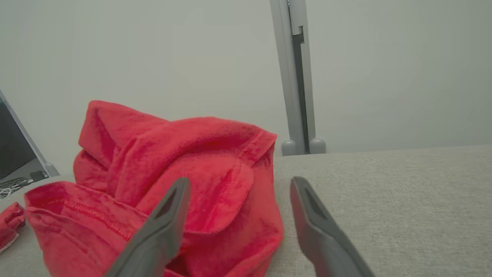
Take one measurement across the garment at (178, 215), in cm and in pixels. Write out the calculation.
Real span: about 18.4 cm
Edges: (26, 201), (281, 225)
Apparent span = sqrt((281 - 26)^2 + (225 - 201)^2) = 256 px
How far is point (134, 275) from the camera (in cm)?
6.3
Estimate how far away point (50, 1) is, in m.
0.625
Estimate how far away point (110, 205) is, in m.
0.152
